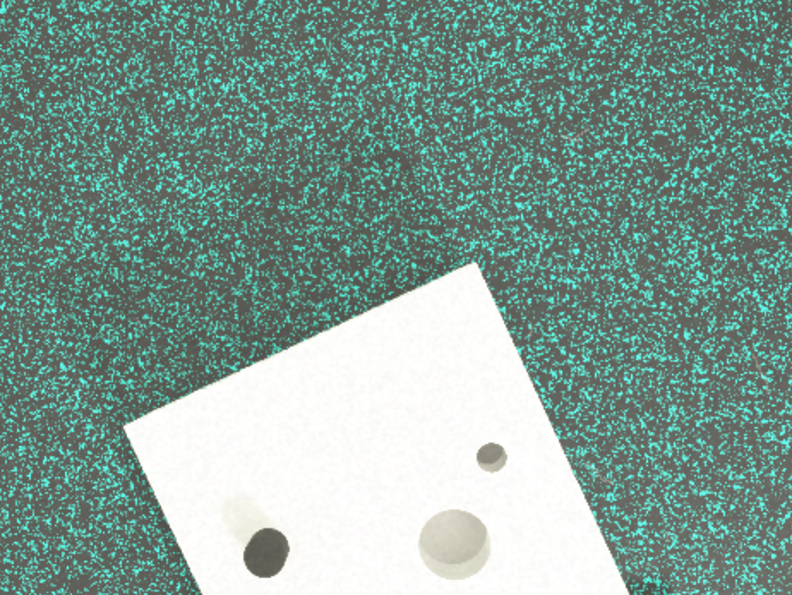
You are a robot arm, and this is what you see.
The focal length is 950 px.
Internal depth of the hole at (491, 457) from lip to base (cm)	1.6
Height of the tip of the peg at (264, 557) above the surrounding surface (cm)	1.1
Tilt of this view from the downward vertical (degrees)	1
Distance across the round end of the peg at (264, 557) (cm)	1.4
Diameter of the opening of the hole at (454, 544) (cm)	2.5
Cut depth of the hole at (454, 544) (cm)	1.9
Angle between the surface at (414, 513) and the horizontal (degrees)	0
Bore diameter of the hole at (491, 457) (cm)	1.0
